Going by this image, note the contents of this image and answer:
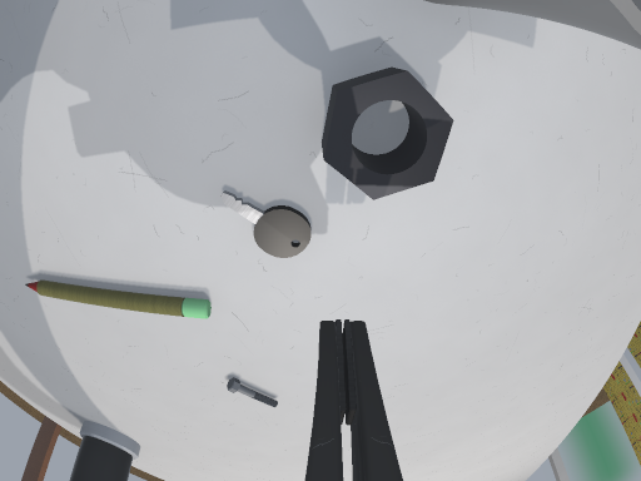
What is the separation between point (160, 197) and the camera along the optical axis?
12.4 centimetres

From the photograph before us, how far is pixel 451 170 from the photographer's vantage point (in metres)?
0.122

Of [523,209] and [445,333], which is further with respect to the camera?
[445,333]

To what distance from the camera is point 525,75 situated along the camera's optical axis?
3.82 inches

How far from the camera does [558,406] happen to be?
1.021 feet

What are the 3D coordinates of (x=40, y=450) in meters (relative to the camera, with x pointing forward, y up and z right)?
(1.145, -1.381, -1.842)

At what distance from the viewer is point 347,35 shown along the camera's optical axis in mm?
92

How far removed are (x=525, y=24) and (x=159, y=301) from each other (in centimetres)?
21.2

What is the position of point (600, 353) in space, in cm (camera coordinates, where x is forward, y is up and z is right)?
(23.7, -12.7, 31.3)

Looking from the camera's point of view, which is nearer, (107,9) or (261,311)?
(107,9)

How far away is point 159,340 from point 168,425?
0.537ft

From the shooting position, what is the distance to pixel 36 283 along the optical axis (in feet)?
0.469

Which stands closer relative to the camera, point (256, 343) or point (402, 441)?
point (256, 343)

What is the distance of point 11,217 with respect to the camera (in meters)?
0.122

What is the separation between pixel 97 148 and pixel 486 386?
0.322 m

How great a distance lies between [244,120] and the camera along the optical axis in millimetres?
108

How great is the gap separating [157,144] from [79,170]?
1.81 inches
